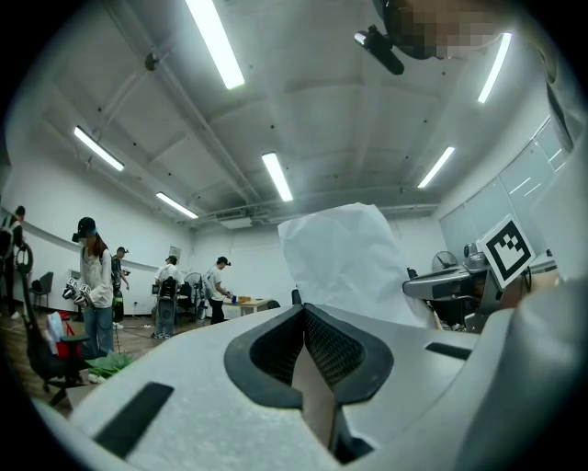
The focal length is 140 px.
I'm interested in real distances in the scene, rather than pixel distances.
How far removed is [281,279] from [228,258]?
1.770m

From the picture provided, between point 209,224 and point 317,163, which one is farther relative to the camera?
point 209,224

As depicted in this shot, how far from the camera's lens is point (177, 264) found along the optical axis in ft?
11.648

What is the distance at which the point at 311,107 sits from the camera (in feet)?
5.852

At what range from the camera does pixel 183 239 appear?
3.883 m

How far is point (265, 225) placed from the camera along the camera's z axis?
13.275ft

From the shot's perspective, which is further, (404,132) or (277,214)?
(277,214)

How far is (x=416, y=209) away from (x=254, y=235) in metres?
4.717

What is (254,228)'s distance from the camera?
4.072 m

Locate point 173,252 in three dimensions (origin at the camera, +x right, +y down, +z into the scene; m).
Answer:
(-3.915, 0.520, 3.447)

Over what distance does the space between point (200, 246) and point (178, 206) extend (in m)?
1.974

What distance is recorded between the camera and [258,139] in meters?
2.248

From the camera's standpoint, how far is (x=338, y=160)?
9.502ft

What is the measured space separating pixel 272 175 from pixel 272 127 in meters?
0.925

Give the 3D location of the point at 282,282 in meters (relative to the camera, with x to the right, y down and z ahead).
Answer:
(-0.417, 1.210, 3.450)

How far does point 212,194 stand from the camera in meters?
3.302

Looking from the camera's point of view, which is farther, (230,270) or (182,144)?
(230,270)

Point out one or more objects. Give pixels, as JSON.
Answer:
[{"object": "envelope", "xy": [344, 259]}]
